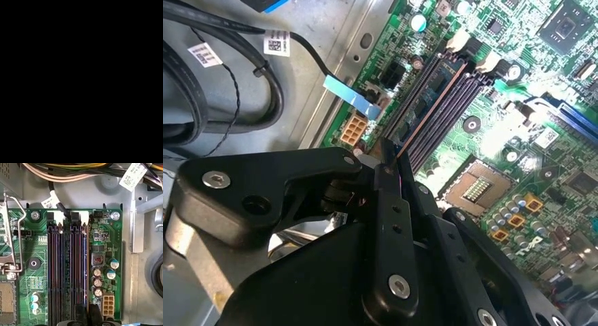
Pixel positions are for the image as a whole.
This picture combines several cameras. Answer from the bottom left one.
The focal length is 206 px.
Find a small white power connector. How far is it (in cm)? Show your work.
Pixel: (107, 305)
Endpoints: (108, 295), (108, 316)
Size in pixels = 316 - 295 = 21 px
Real size ≈ 1.9 cm
Distance = focal length · real size / size in pixels = 206 · 1.9 / 21 = 18.6 cm
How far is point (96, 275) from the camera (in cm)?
17.8
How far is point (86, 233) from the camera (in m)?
0.174
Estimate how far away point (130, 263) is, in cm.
20.0
